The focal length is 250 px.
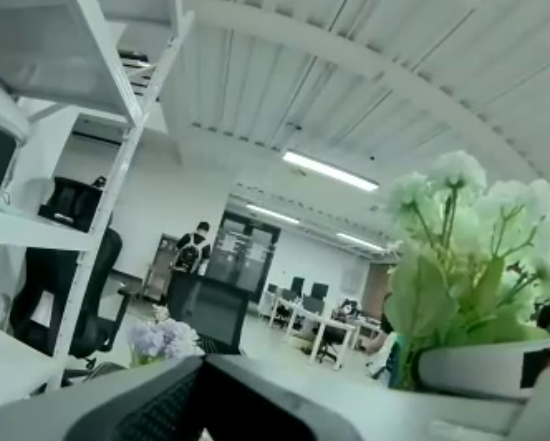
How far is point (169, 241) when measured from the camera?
365.4 centimetres

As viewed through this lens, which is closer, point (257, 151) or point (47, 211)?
point (47, 211)

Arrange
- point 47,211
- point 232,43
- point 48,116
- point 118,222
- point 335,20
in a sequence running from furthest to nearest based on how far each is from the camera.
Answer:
point 118,222 → point 232,43 → point 335,20 → point 47,211 → point 48,116

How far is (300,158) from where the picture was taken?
2.868m

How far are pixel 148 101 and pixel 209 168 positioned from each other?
3435 millimetres

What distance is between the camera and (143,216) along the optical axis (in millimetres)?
3668

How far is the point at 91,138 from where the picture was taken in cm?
353.3

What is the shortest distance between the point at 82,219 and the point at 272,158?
3.150 m

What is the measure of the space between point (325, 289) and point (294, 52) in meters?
3.489

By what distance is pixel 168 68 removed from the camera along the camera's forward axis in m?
0.788

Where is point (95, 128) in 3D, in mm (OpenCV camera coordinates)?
(-2985, -1692, 3464)

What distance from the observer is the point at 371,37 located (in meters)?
1.693

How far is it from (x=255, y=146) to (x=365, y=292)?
3.283 meters

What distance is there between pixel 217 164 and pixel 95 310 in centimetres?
344.4

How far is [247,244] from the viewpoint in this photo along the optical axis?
13.909ft

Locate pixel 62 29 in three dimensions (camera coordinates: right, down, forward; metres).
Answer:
(-0.401, -0.421, 0.327)

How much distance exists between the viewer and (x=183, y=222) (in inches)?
150.40

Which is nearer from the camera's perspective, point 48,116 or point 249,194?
point 48,116

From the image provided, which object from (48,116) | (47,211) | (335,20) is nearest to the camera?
(48,116)

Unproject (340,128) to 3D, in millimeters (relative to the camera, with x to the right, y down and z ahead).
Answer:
(759, -1023, 2857)

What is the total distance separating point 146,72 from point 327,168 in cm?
244.2

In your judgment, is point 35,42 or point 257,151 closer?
point 35,42

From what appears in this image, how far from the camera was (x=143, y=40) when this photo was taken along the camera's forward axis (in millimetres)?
1777
